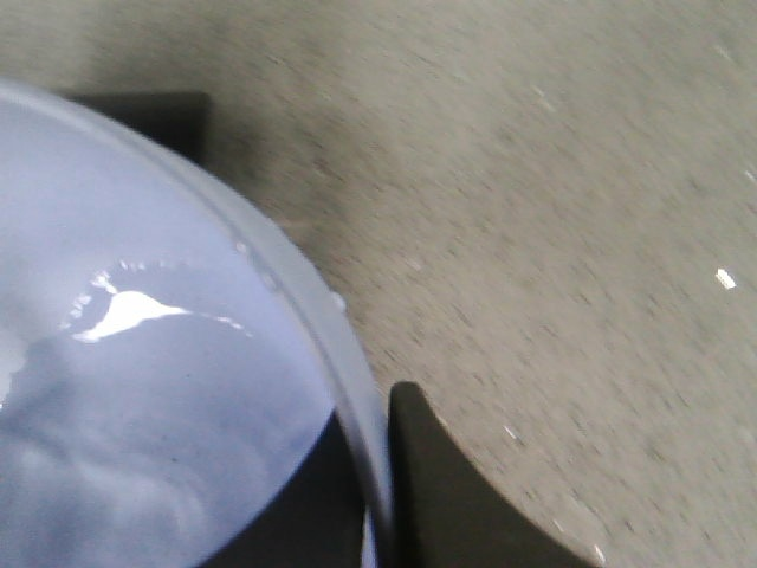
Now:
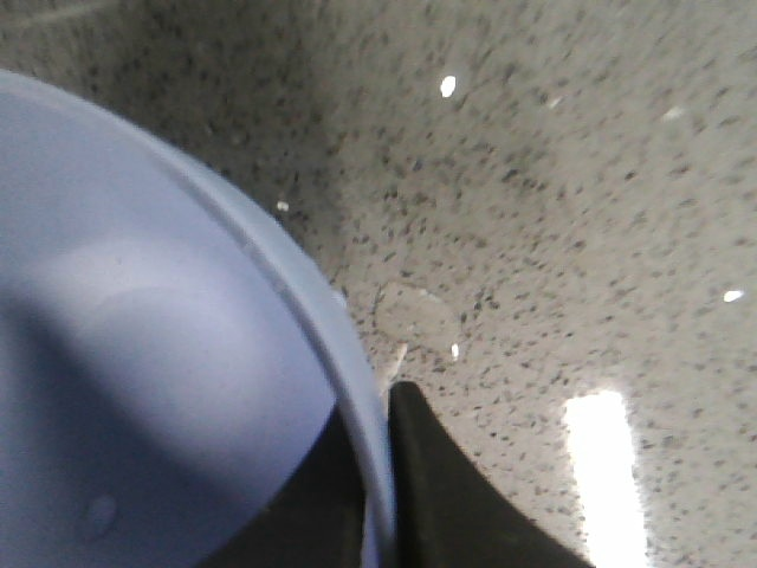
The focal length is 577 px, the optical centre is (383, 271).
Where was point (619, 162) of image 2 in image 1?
[710, 450]
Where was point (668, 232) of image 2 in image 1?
[738, 499]
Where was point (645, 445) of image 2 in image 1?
out of view
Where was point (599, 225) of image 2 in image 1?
[696, 485]
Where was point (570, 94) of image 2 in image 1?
[684, 405]
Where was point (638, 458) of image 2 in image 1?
out of view
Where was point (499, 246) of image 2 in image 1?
[634, 484]
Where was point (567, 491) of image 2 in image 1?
out of view
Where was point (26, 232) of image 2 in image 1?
hidden
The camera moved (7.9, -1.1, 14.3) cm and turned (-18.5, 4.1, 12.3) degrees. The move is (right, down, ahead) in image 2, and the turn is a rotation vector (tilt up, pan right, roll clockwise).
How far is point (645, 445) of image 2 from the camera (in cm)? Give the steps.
In image 1: out of view, so can't triangulate
Estimated depth ≈ 18.0 cm
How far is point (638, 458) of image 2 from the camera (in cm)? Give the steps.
In image 1: out of view, so can't triangulate
Estimated depth ≈ 18.1 cm
